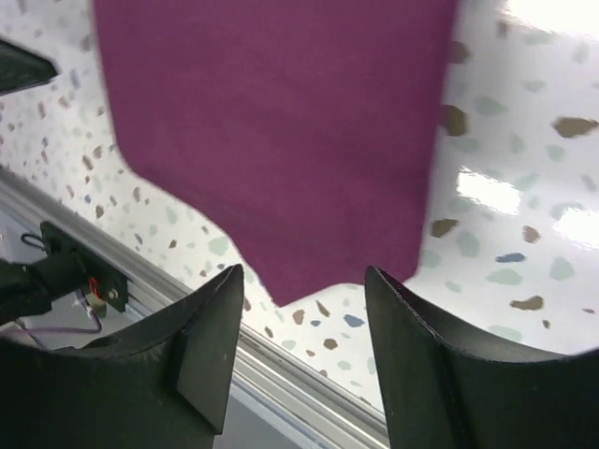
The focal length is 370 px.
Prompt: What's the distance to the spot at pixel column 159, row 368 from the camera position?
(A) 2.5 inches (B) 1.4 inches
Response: A

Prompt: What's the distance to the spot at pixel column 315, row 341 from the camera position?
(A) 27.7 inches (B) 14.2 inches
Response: B

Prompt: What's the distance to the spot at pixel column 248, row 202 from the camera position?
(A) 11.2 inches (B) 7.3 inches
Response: A

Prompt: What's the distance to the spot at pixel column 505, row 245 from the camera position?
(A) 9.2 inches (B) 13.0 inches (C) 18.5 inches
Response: A

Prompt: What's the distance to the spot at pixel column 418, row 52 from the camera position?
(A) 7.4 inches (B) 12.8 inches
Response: A

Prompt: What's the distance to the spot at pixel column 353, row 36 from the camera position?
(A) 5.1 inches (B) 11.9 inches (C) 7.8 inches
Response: C

